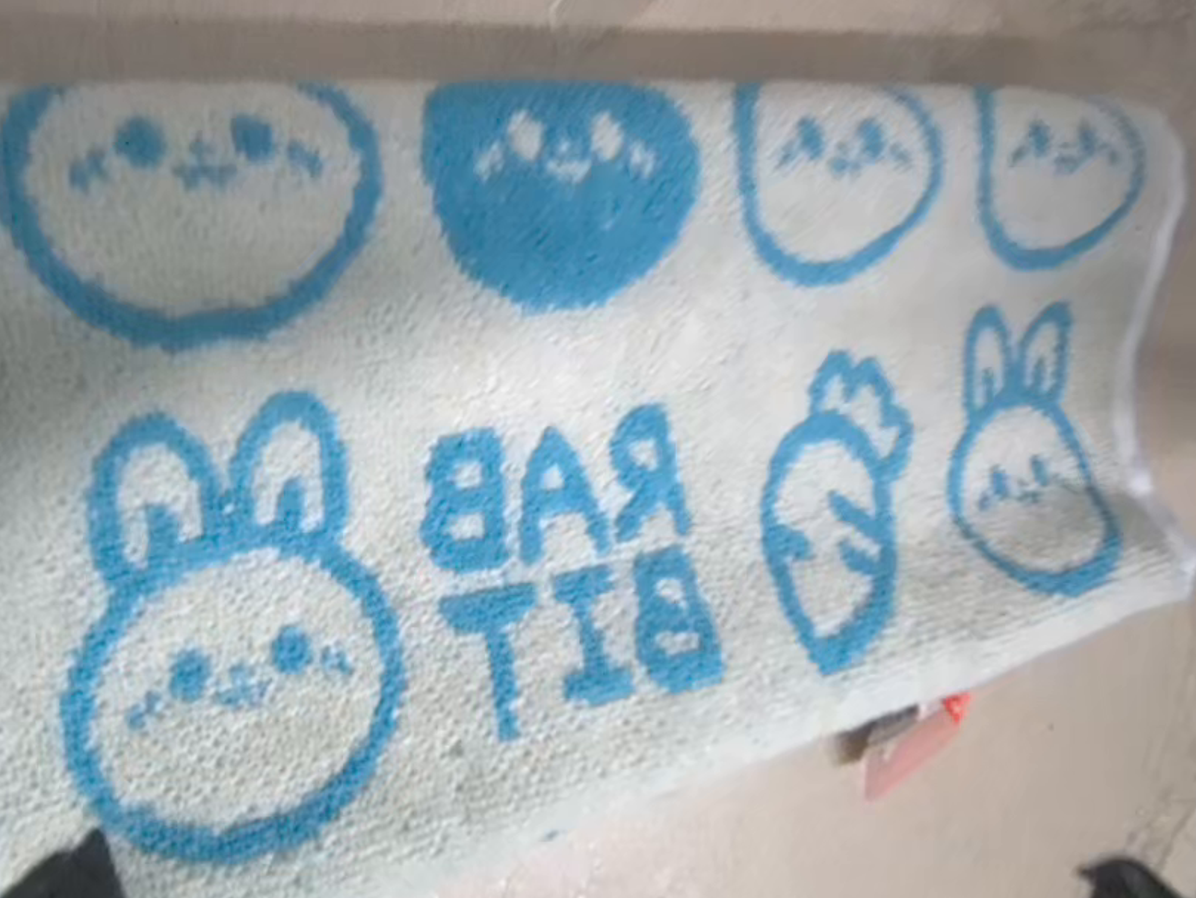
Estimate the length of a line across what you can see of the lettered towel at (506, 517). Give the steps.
Physical size ≈ 12.0 cm
Endpoints: (495, 84), (516, 845)
Size in the image = sqrt((516 - 495)^2 + (845 - 84)^2) = 761 px
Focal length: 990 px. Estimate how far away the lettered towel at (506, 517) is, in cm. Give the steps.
Distance from the camera = focal length * physical size / size in the image = 990 * 12.0 / 761 = 15.6 cm
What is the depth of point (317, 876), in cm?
15.6
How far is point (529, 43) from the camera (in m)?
0.185
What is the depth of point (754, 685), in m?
0.192
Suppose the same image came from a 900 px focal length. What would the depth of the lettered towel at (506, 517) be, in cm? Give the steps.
Distance from the camera = focal length * physical size / size in the image = 900 * 12.0 / 761 = 14.2 cm
